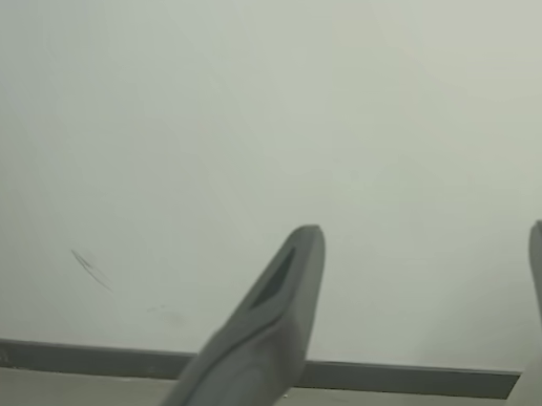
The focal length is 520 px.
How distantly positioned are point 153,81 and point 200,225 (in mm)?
176

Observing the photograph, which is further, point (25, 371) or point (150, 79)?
point (25, 371)

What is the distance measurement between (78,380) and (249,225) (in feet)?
1.257

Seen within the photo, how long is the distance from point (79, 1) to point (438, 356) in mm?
602

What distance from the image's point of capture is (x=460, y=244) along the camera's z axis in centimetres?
61.4

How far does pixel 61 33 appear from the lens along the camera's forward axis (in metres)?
0.634

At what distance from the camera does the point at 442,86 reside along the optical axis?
543mm

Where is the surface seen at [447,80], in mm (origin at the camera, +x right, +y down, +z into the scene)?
(185, -132, 539)

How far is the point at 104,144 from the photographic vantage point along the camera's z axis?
67.8 cm

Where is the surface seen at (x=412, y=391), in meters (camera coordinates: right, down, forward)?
(0.205, 0.282, 0.730)

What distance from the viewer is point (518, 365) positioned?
0.669 m

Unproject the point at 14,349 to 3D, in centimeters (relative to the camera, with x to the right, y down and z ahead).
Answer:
(-37.5, 22.2, 85.8)

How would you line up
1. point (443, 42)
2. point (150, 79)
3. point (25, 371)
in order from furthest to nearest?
point (25, 371) → point (150, 79) → point (443, 42)

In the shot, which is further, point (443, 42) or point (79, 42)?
point (79, 42)

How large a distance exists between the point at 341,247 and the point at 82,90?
33.9 centimetres

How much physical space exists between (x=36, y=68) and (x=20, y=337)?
16.14 inches

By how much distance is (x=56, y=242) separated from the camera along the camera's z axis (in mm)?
758

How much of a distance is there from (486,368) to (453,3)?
0.488 m

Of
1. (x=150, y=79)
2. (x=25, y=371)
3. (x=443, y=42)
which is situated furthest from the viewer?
(x=25, y=371)

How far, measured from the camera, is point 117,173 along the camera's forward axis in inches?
27.18

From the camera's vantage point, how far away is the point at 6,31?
650 mm

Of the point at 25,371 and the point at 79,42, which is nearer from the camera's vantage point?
the point at 79,42

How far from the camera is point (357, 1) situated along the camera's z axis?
1.755 ft
